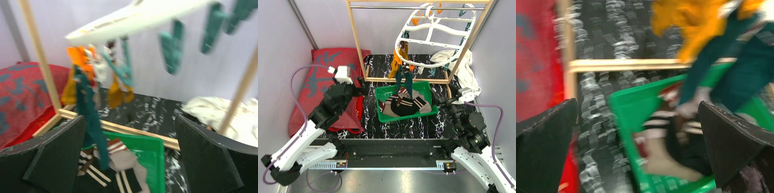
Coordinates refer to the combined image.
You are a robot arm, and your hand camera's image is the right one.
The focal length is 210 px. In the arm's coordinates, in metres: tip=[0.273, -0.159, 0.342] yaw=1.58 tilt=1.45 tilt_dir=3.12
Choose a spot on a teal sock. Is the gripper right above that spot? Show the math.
Teal sock: at (754, 65)
Going straight down, the gripper lands at: (598, 176)
Offset right in the image ≈ 0.209 m
Offset up in the image ≈ 0.138 m
Image right, in the arm's axes = (cos(yaw), sin(yaw)) = (cos(1.58), sin(1.58)) = (-0.009, 1.000)
Image up, in the arm's axes = (-sin(yaw), cos(yaw)) = (-1.000, -0.009)
Move = offset right * image right + offset up * image up = 0.209 * (-0.009, 1.000) + 0.138 * (-1.000, -0.009) = (-0.140, 0.208) m
Target = tip + move = (0.273, -0.159) + (-0.140, 0.208) = (0.133, 0.049) m
Length of the move = sqrt((-0.140)^2 + 0.208^2) = 0.251 m
Lined up (within 0.02 m)? 0.251 >= 0.02, so no
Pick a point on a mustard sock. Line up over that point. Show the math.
Mustard sock: at (700, 2)
Going straight down, the gripper lands at: (598, 176)
Offset right in the image ≈ 0.113 m
Offset up in the image ≈ 0.225 m
Image right, in the arm's axes = (cos(yaw), sin(yaw)) = (cos(1.58), sin(1.58)) = (-0.009, 1.000)
Image up, in the arm's axes = (-sin(yaw), cos(yaw)) = (-1.000, -0.009)
Move = offset right * image right + offset up * image up = 0.113 * (-0.009, 1.000) + 0.225 * (-1.000, -0.009) = (-0.226, 0.111) m
Target = tip + move = (0.273, -0.159) + (-0.226, 0.111) = (0.047, -0.048) m
Length of the move = sqrt((-0.226)^2 + 0.111^2) = 0.252 m
Lined up before moving (within 0.02 m)? 0.252 >= 0.02, so no
